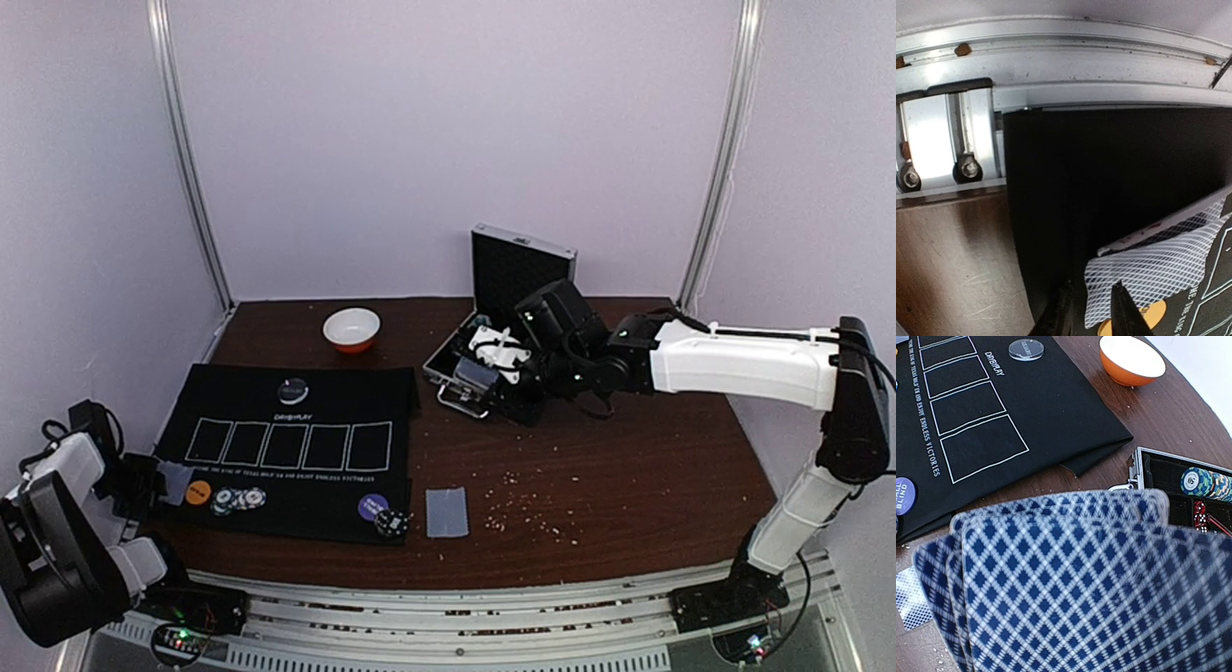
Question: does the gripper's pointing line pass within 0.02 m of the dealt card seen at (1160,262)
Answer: No

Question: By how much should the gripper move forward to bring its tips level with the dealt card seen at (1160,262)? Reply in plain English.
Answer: 0.015 m in the pointing direction.

